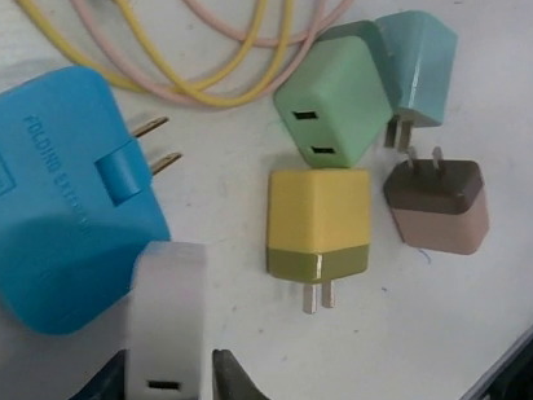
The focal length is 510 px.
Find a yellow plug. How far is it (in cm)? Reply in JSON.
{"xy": [320, 206], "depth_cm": 19.1}
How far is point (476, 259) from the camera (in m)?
0.357
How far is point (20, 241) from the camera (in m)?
0.128
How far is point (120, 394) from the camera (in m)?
0.121
